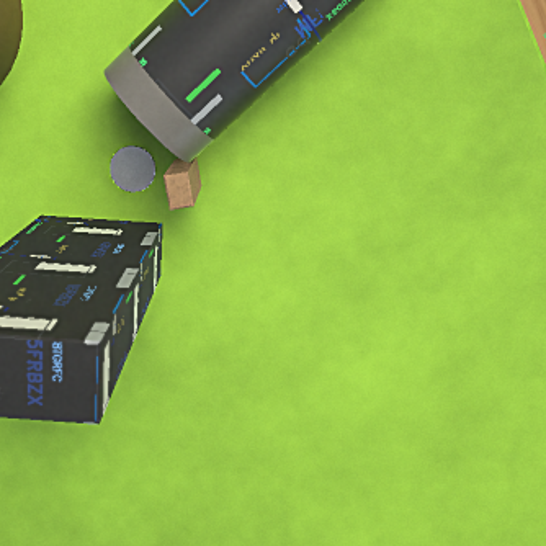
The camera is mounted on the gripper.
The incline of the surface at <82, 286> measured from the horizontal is 90 deg.
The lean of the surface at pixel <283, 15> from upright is 71 deg.
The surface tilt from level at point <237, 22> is 3 deg.
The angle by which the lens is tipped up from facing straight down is 15 deg.
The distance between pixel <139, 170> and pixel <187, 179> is 6.0 centimetres.
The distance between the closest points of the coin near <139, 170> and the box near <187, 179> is 1.0 centimetres.
